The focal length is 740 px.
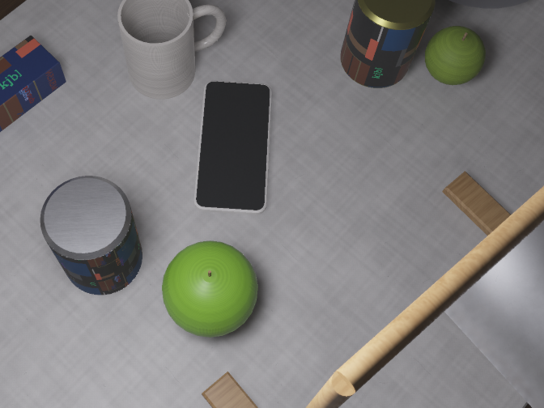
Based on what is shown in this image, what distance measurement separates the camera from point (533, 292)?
0.345 meters

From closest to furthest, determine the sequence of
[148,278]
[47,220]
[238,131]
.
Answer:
1. [47,220]
2. [148,278]
3. [238,131]

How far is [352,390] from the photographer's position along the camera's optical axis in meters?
0.289

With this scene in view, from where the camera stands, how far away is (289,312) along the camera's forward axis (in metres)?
0.688

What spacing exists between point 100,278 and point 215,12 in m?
0.283

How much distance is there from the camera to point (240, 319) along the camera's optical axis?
0.630 meters

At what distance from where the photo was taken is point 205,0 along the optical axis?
2.690ft

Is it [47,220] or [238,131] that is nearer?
[47,220]

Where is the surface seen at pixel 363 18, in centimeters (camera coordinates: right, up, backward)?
(8.6, 17.5, -70.3)

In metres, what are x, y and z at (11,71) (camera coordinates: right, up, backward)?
(-0.259, 0.132, -0.725)

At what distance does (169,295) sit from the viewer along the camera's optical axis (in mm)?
624

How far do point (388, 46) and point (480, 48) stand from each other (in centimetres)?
10.6

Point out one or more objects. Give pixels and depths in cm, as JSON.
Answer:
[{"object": "can", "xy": [383, 40], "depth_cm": 70.9}, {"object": "mug", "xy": [543, 310], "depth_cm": 34.4}, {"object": "phone", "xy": [234, 148], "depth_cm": 74.1}]

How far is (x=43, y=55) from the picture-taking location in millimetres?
734

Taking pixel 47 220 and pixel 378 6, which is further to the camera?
pixel 378 6

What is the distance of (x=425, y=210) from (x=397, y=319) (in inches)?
17.82

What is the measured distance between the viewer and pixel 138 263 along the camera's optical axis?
676 mm

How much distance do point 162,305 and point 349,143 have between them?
0.825ft
